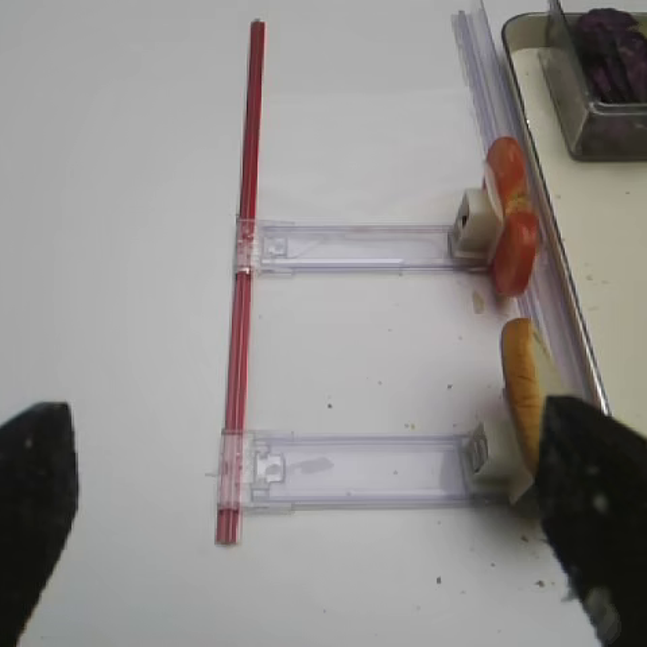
- How far must the end effector move forward until its tips are level with the tomato slice at pixel (519, 241)? (Unit: centimetres)
- 22.5 cm
